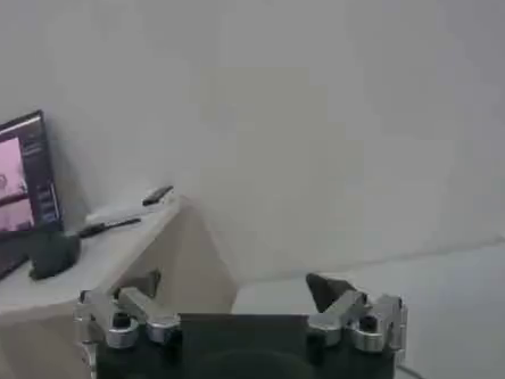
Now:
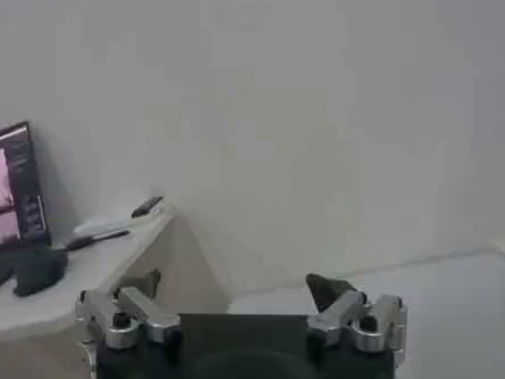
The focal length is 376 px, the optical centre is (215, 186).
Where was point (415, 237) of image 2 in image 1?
[424, 229]
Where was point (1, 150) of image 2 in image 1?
[15, 139]
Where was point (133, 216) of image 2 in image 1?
[144, 205]
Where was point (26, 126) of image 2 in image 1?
[40, 116]
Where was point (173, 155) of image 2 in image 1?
[183, 145]
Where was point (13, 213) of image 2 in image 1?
[26, 201]
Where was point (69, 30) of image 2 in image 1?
[82, 20]
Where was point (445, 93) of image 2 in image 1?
[457, 85]
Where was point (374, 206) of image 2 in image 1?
[383, 197]
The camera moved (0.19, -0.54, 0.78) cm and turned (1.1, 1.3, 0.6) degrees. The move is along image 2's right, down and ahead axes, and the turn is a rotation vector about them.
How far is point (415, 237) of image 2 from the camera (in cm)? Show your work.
In image 1: (424, 229)
Lens distortion: small
Without the rotation = (424, 229) rotated by (-1.1, -1.3, -0.6) degrees = (414, 234)
Parallax in y = 234 - 237 = -3 px, too small to triangulate
Estimated depth ≈ 63.3 cm
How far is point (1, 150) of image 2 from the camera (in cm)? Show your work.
In image 1: (15, 139)
Lens distortion: small
Without the rotation = (15, 139) rotated by (-1.1, -1.3, -0.6) degrees = (4, 148)
Parallax in x = 4 - 1 = 3 px, too small to triangulate
Estimated depth ≈ 76.8 cm
